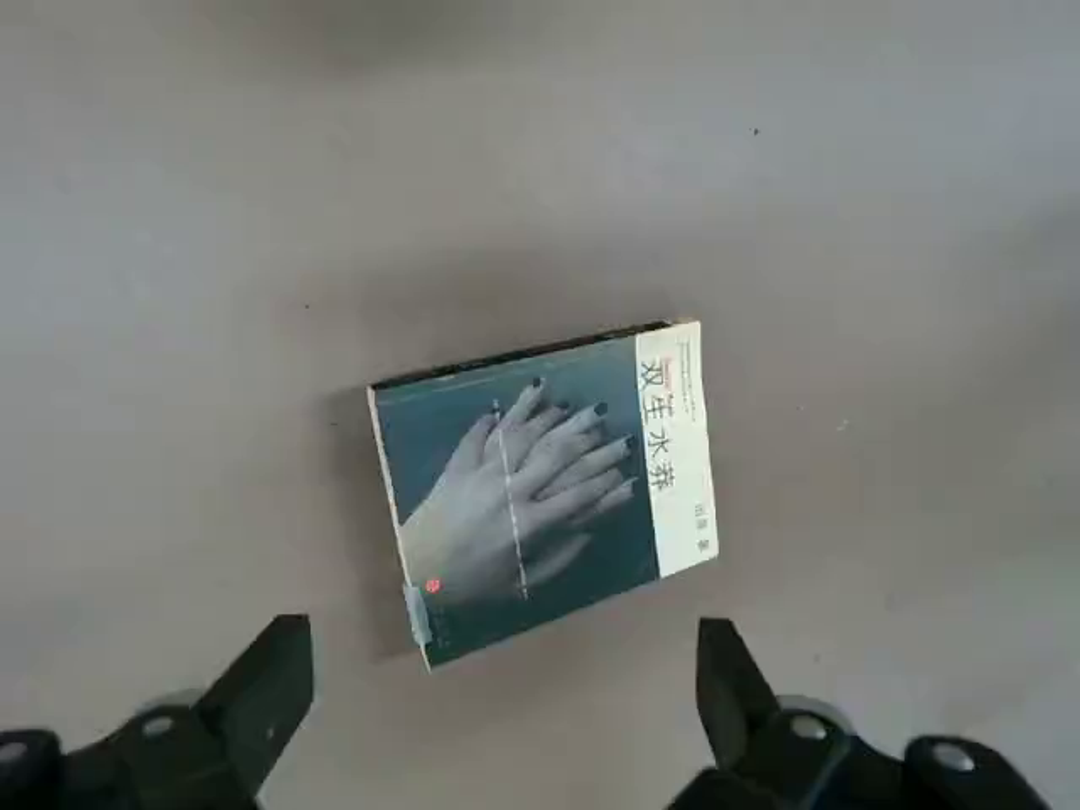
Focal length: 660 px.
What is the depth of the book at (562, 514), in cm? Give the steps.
Actual size ≈ 16.3 cm
Edges: (528, 350), (582, 606)
Apparent size = √((582 - 528)² + (606 - 350)²) = 262 px
Distance = focal length · actual size / apparent size = 660 · 16.3 / 262 = 41.1 cm
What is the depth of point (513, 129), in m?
0.36
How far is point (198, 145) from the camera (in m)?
0.31
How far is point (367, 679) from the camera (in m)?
0.39
